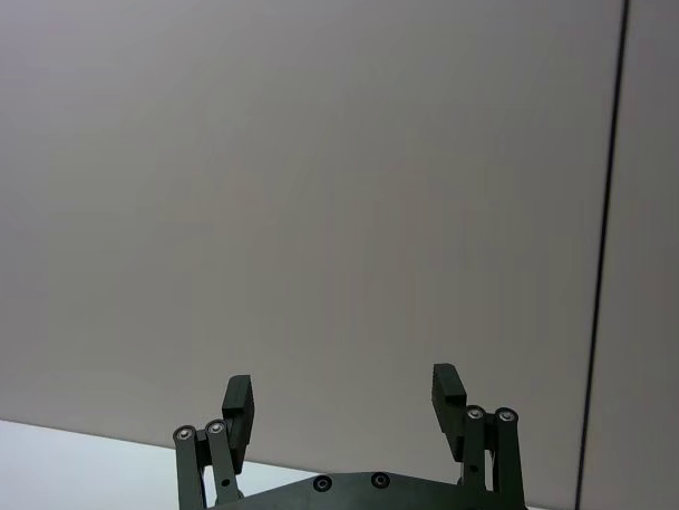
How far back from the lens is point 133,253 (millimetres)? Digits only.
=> 489
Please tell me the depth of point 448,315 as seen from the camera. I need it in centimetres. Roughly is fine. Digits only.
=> 40
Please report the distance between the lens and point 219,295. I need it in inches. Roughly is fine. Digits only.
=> 19
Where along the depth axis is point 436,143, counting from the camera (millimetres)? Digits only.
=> 358
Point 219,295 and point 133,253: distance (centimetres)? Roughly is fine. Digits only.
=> 11
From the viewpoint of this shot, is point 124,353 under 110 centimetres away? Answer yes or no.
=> yes
